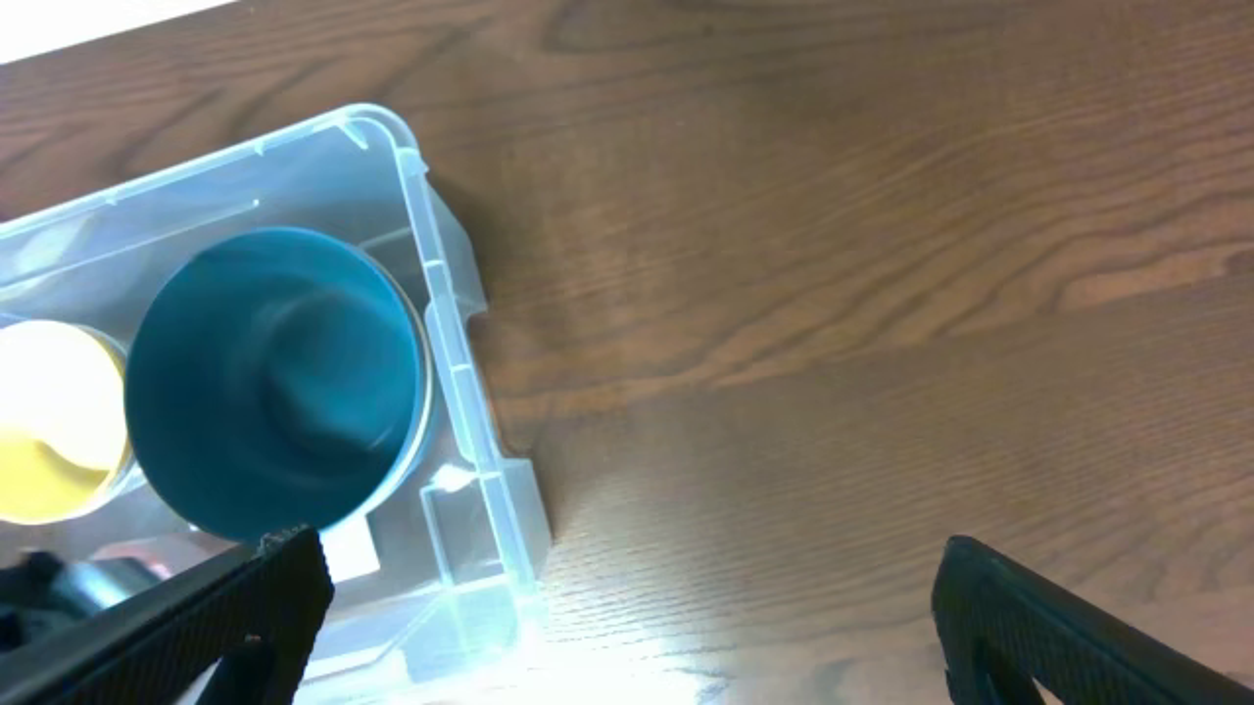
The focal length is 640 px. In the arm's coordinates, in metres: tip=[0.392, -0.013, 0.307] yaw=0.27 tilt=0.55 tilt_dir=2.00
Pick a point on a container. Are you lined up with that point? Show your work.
Container: pixel (437, 608)
Going straight down, the gripper lands at: (669, 460)
Offset right in the image ≈ -0.149 m
Offset up in the image ≈ -0.097 m
Image right, in the arm's axes = (cos(yaw), sin(yaw)) = (cos(0.27), sin(0.27)) = (0.964, 0.267)
Image up, in the arm's axes = (-sin(yaw), cos(yaw)) = (-0.267, 0.964)
Move = offset right · image right + offset up · image up = -0.149 · (0.964, 0.267) + (-0.097) · (-0.267, 0.964) = (-0.118, -0.133) m
New position = tip + move = (0.392, -0.013) + (-0.118, -0.133) = (0.274, -0.146) m
Length of the move = √((-0.118)² + (-0.133)²) = 0.178 m
Lined up (within 0.02 m)? 0.178 ≥ 0.02, so no
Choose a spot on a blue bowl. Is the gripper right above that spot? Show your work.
Blue bowl: pixel (281, 359)
Going straight down, the gripper lands at: (669, 460)
Offset right in the image ≈ -0.242 m
Offset up in the image ≈ 0.061 m
Image right, in the arm's axes = (cos(yaw), sin(yaw)) = (cos(0.27), sin(0.27)) = (0.964, 0.267)
Image up, in the arm's axes = (-sin(yaw), cos(yaw)) = (-0.267, 0.964)
Move = offset right · image right + offset up · image up = -0.242 · (0.964, 0.267) + 0.061 · (-0.267, 0.964) = (-0.250, -0.006) m
New position = tip + move = (0.392, -0.013) + (-0.250, -0.006) = (0.142, -0.019) m
Length of the move = √((-0.250)² + (-0.006)²) = 0.250 m
Lined up (within 0.02 m)? 0.250 ≥ 0.02, so no
